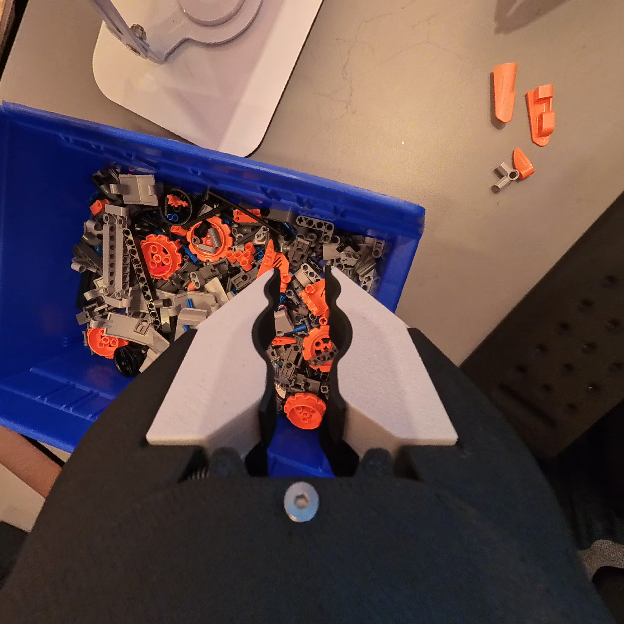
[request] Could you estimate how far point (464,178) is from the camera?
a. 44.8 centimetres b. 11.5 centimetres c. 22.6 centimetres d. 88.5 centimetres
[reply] c
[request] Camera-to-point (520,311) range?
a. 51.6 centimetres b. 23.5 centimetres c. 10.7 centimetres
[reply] b
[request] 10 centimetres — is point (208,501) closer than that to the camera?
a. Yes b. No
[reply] a
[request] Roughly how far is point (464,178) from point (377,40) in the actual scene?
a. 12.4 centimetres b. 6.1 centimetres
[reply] a
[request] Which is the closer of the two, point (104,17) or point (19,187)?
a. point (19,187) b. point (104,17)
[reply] b
